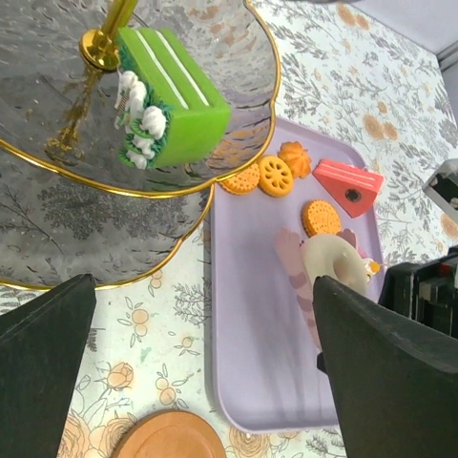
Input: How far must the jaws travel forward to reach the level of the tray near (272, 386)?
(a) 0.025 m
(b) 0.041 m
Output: b
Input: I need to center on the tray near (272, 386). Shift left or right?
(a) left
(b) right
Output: b
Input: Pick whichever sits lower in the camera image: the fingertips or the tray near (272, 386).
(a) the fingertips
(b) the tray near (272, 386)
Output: b
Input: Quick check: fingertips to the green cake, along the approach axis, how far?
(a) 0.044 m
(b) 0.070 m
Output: b
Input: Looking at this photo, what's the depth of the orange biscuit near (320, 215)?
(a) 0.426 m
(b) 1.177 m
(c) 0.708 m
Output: a
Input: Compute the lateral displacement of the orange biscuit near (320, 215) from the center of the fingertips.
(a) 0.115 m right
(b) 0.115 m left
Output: a
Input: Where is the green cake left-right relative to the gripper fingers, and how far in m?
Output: 0.014 m left
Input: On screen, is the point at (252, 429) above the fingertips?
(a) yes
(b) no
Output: b
